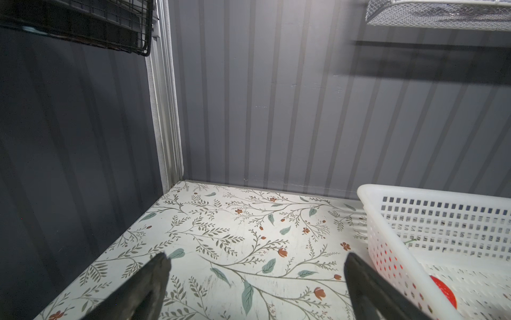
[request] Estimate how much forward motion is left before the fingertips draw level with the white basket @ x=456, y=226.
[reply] approx. 14.7 cm
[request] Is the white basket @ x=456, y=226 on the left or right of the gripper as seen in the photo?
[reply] right
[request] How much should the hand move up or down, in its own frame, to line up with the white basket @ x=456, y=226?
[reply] 12.8 cm down
